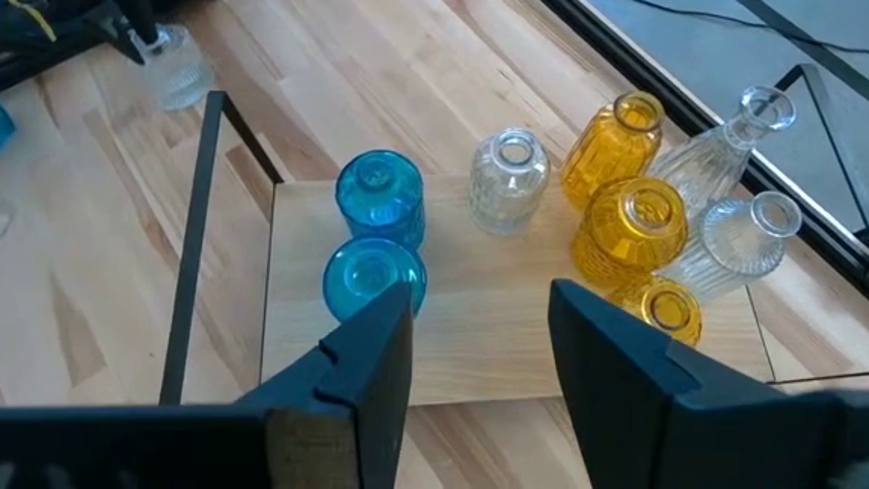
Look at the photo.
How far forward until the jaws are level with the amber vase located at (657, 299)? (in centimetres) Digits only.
17.8

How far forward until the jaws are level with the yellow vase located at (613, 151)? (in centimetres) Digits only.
26.4

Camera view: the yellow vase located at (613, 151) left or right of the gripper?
right

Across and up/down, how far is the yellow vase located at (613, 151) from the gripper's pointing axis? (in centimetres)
right 12.0; down 2.6

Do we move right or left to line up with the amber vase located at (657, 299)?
right

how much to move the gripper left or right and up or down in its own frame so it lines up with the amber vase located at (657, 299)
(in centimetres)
right 12.9; down 10.2

